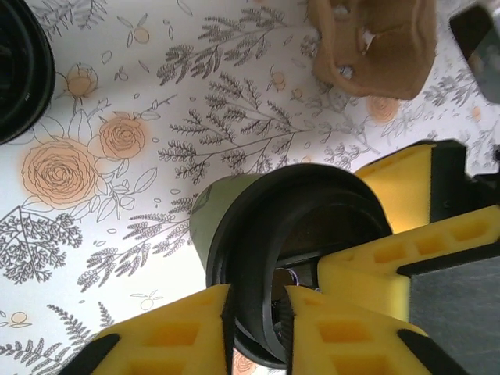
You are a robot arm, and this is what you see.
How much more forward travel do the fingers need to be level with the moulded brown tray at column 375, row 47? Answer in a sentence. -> The forward distance from the fingertips along the gripper's pointing direction to the moulded brown tray at column 375, row 47 is 8.3 inches.
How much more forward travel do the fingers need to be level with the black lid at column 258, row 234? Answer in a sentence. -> The forward distance from the fingertips along the gripper's pointing direction to the black lid at column 258, row 234 is 1.1 inches.
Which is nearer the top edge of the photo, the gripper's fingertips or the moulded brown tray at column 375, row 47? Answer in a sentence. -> The moulded brown tray at column 375, row 47 is nearer the top of the photo than the gripper's fingertips.
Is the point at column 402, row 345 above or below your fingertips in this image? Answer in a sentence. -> The point at column 402, row 345 appears below the fingertips in the image.
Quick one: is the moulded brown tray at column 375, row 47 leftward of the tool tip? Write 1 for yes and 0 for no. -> 0
